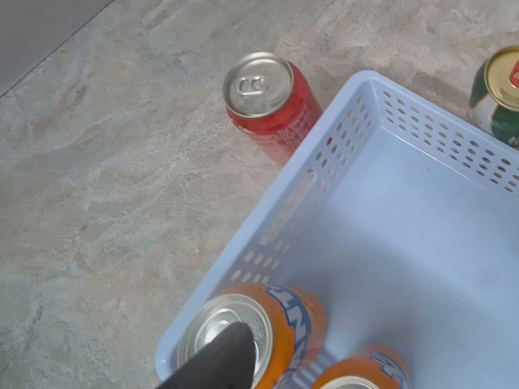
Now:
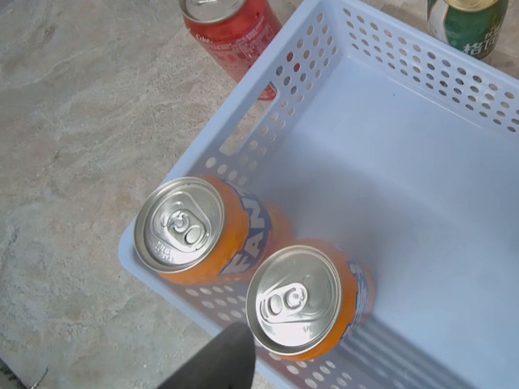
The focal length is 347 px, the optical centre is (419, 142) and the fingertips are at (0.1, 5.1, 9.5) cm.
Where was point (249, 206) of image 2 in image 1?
[293, 318]
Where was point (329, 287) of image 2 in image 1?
out of view
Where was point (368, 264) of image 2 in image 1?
[404, 354]
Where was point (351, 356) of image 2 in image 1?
out of view
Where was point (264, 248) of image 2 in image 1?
[304, 356]
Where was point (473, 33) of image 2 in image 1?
out of view
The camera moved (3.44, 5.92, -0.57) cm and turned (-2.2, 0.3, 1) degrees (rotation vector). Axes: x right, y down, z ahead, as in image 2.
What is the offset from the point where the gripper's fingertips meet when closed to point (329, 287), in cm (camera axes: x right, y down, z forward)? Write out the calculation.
Same point in image 1: out of view, so can't triangulate
Estimated depth ~ 20.1 cm
Right of the camera ~ -5.2 cm
Down from the camera ~ 7.8 cm
From the fingertips = (right, down, depth) - fingertips = (-5.2, 7.8, 20.1) - (0.1, 5.1, 9.5) = (-5.3, 2.7, 10.6) cm
Between the fingers? no
